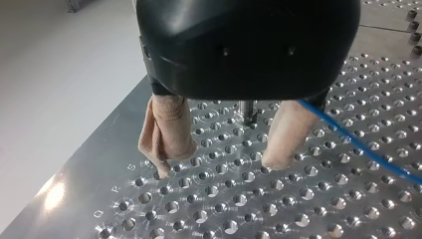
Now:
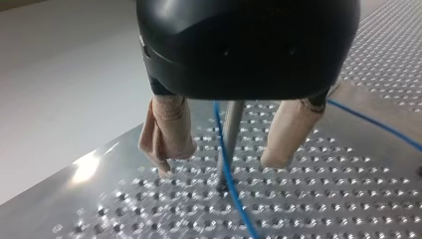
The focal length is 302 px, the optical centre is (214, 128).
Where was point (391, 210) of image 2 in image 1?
[409, 90]
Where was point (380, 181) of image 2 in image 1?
[386, 70]
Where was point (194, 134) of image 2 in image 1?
hidden
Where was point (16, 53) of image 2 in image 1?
out of view
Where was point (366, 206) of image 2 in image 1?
[386, 94]
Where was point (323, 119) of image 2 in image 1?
hidden
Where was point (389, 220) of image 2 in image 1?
[411, 99]
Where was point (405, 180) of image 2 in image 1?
[406, 63]
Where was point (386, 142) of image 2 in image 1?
[374, 37]
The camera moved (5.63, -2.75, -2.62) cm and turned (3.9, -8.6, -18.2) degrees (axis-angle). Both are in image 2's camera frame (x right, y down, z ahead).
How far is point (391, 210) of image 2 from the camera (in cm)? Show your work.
In image 1: (409, 90)
Lens distortion: small
Corrected for the turn = (409, 90) rotated by (-3.9, 8.6, 18.2) degrees = (479, 185)
Parallax in x = 479 − 391 = 88 px
Pixels from centre = 479 − 214 = 265 px
Depth = (focal length × move right − pixels from centre × move ahead) ÷ parallax = (302 × 5.63 − 265 × (-2.62)) ÷ 88 = (1700.26 − (-694.3)) ÷ 88 = 2394.56 ÷ 88 = 27.2 cm
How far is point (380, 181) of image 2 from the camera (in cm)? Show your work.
In image 1: (386, 70)
Lens distortion: small
Corrected for the turn = (386, 70) rotated by (-3.9, 8.6, 18.2) degrees = (458, 155)
Parallax in x = 458 − 380 = 78 px
Pixels from centre = 458 − 214 = 244 px
Depth = (focal length × move right − pixels from centre × move ahead) ÷ parallax = (302 × 5.63 − 244 × (-2.62)) ÷ 78 = (1700.26 − (-639.28)) ÷ 78 = 2339.54 ÷ 78 = 30.0 cm
